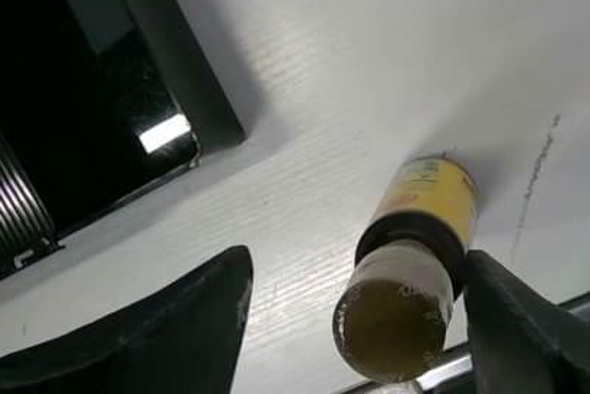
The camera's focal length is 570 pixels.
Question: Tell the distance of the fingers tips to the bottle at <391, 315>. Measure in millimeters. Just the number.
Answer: 17

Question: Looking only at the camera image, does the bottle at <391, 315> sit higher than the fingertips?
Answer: no

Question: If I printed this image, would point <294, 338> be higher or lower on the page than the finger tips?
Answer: lower

